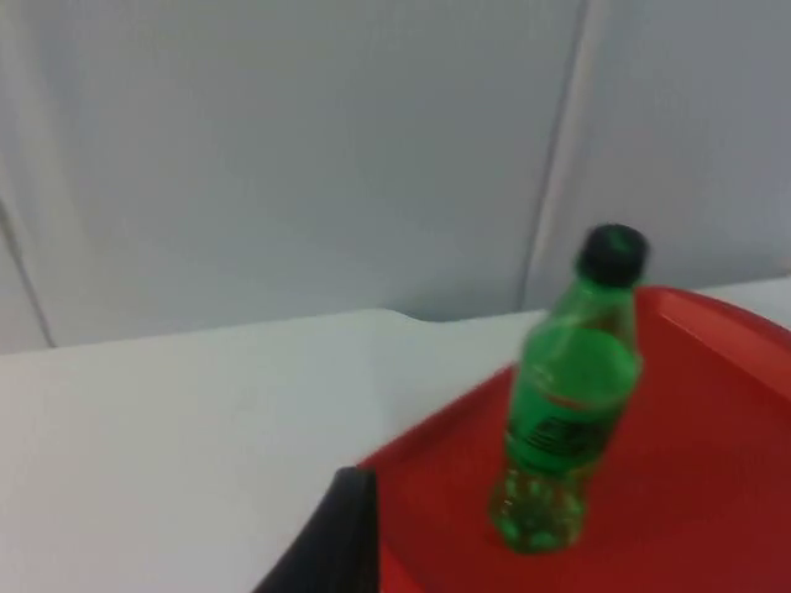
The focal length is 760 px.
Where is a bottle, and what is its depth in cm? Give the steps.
Location: (581, 365)
Edge pixels: (518, 368), (624, 408)
Apparent size = sqrt((624 - 518)^2 + (408 - 368)^2) = 113 px
Physical size ≈ 5.6 cm
Distance = focal length * physical size / apparent size = 760 * 5.6 / 113 = 37.7 cm
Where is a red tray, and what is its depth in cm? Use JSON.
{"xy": [690, 499], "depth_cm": 52.4}
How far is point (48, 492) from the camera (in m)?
0.52
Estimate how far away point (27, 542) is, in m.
0.49
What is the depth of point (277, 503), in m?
0.51
